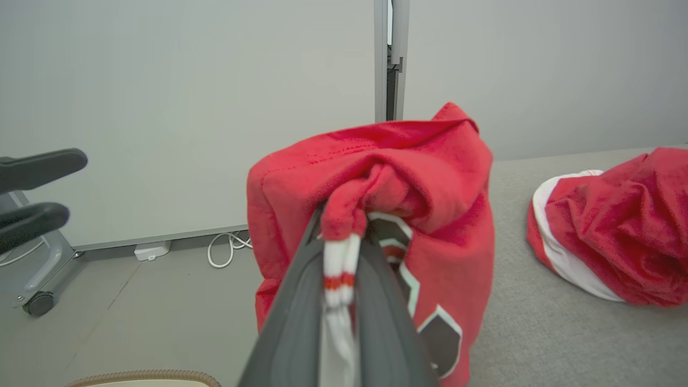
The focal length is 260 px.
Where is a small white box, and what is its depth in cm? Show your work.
Pixel: (149, 250)
Endpoints: (135, 253), (169, 249)
Apparent size = √((169 - 135)² + (253 - 249)²) = 34 px
Real size ≈ 10.2 cm
Depth = focal length · real size / apparent size = 260 · 10.2 / 34 = 78.0 cm
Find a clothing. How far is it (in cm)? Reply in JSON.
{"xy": [608, 218], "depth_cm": 19.6}
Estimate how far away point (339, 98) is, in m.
0.66
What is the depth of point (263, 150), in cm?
69.9
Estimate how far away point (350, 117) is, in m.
0.69
